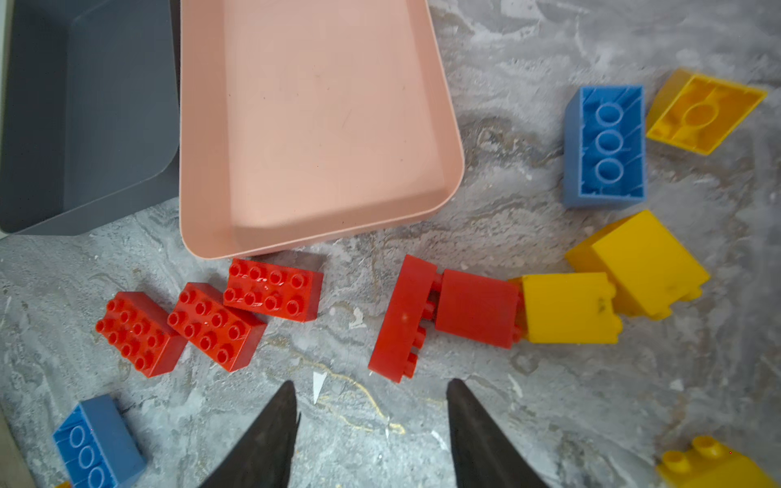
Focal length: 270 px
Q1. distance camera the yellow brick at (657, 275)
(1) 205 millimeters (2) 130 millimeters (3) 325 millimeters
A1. (2)

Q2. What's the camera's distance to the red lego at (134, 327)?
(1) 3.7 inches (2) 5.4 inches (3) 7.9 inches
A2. (3)

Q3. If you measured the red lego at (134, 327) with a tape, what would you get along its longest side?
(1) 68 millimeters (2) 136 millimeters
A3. (1)

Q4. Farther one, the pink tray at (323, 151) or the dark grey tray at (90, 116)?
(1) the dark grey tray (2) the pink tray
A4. (1)

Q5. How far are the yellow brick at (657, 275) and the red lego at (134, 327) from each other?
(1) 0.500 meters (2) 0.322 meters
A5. (2)

